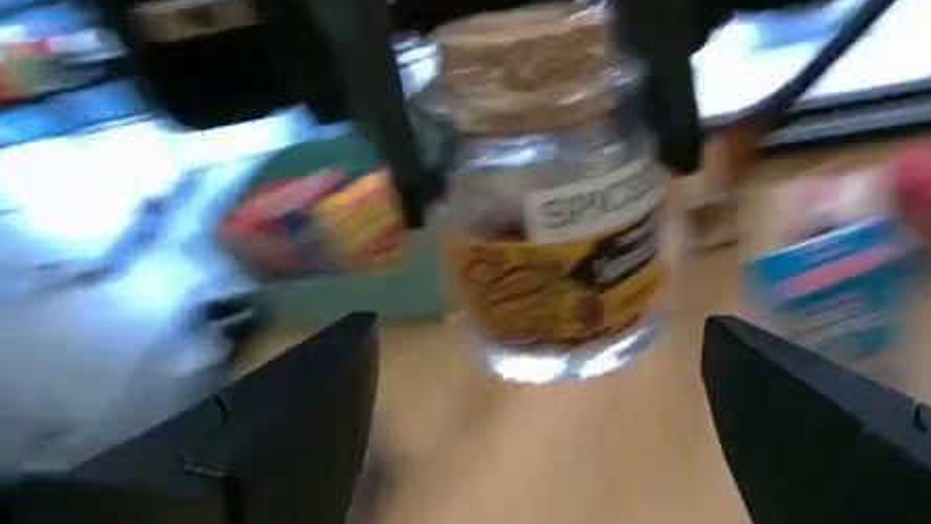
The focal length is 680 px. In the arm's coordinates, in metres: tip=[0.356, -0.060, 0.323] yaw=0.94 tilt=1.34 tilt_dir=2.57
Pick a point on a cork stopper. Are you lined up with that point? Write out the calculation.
Cork stopper: at (537, 72)
Going straight down, the gripper lands at: (553, 387)
Gap right in the picture ≈ 0.010 m (measured in the arm's xy plane; from this camera angle, the point appears left of the landing spot)
Gap up in the picture ≈ 0.018 m
Picture right, in the arm's axes = (cos(yaw), sin(yaw)) = (cos(0.94), sin(0.94)) = (0.590, 0.808)
Picture up, in the arm's axes = (-sin(yaw), cos(yaw)) = (-0.808, 0.590)
Move = gap right * picture right + gap up * picture up = 0.010 * (0.590, 0.808) + 0.018 * (-0.808, 0.590) = (-0.009, 0.019) m
Target = tip + move = (0.356, -0.060) + (-0.009, 0.019) = (0.347, -0.041) m
Length of the move = sqrt((-0.009)^2 + 0.019^2) = 0.021 m
Lined up (within 0.02 m)? 0.021 >= 0.02, so no
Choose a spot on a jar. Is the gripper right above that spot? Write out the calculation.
Jar: at (550, 219)
Going straight down, the gripper lands at: (553, 387)
Gap right in the picture ≈ 0.006 m
Gap up in the picture ≈ 0.008 m
Picture right, in the arm's axes = (cos(yaw), sin(yaw)) = (cos(0.94), sin(0.94)) = (0.590, 0.808)
Picture up, in the arm's axes = (-sin(yaw), cos(yaw)) = (-0.808, 0.590)
Move = gap right * picture right + gap up * picture up = 0.006 * (0.590, 0.808) + 0.008 * (-0.808, 0.590) = (-0.003, 0.010) m
Target = tip + move = (0.356, -0.060) + (-0.003, 0.010) = (0.353, -0.050) m
Length of the move = sqrt((-0.003)^2 + 0.010^2) = 0.010 m
Lined up (within 0.02 m)? 0.010 < 0.02, so yes
